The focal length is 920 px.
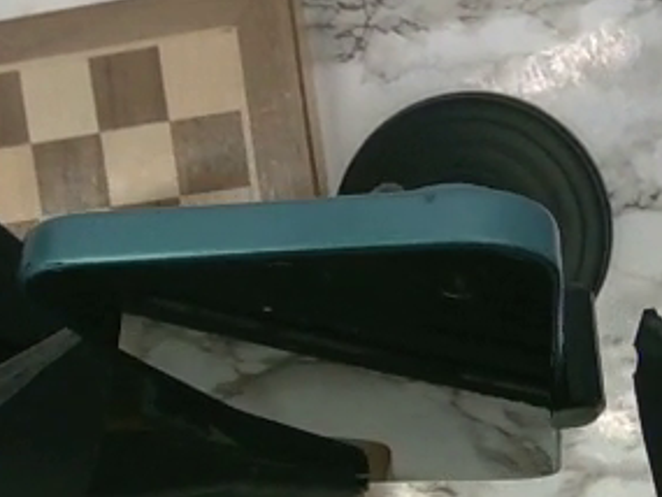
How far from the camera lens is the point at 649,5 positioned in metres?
0.36

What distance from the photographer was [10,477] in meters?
0.12

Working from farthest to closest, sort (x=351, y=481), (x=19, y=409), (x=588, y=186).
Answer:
(x=588, y=186) > (x=351, y=481) > (x=19, y=409)

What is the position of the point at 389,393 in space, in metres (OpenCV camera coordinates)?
(0.012, 0.030, 0.188)

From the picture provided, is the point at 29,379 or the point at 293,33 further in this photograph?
the point at 293,33

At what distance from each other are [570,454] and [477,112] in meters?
0.15

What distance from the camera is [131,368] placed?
189mm

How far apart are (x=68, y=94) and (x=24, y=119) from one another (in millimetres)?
22

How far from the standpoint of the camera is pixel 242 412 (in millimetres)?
206

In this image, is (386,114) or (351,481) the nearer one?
(351,481)

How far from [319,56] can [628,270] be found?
0.513ft

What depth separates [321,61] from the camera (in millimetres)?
384

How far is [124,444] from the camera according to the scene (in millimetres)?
189

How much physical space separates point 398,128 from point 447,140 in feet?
0.07

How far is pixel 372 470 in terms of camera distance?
22.8 cm

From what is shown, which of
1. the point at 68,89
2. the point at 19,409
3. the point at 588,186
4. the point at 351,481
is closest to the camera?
the point at 19,409

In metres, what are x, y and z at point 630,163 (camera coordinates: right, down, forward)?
(0.123, -0.035, 0.364)

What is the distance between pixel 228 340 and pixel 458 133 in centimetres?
21.4

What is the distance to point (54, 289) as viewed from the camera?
0.13m

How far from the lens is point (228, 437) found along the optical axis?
20.2 centimetres

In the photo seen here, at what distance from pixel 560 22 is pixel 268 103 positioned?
124mm

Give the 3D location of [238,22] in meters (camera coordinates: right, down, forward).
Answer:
(-0.037, -0.090, 0.365)
